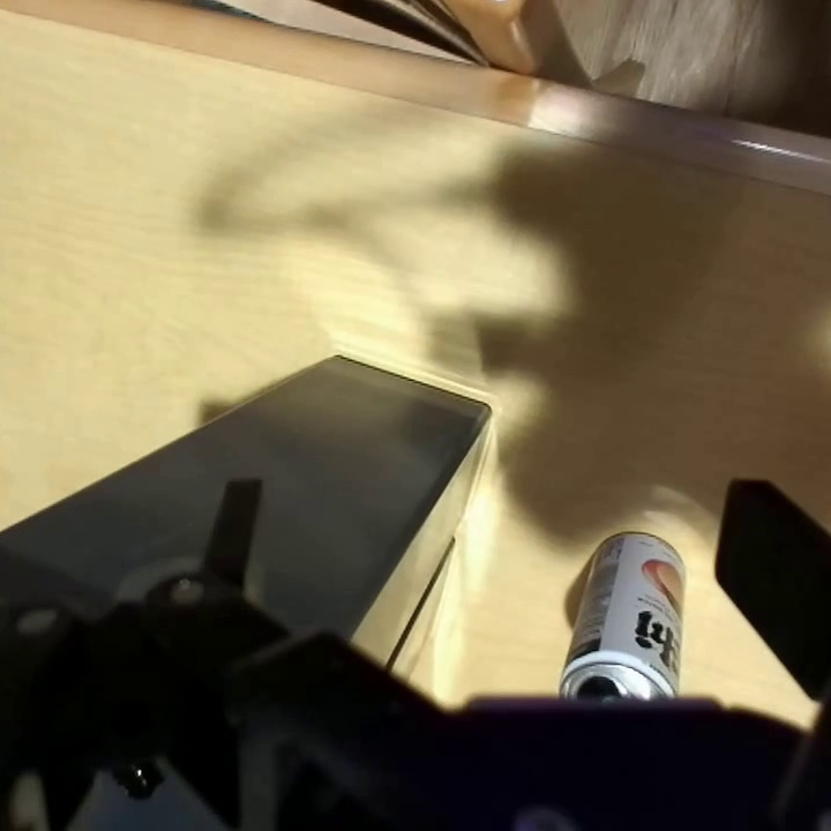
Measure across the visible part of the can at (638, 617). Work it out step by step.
Real size ≈ 5.6 cm
Endpoints: (577, 613), (682, 620)
Apparent size = √((682 − 577)² + (620 − 613)²) = 105 px
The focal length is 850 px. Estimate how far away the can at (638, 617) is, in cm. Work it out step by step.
Distance = focal length × real size / apparent size = 850 × 5.6 / 105 = 45.3 cm
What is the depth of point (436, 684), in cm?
63.5
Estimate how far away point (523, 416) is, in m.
0.543
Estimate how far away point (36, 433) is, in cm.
72.0
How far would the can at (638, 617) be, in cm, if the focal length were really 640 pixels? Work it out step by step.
Distance = focal length × real size / apparent size = 640 × 5.6 / 105 = 34.1 cm
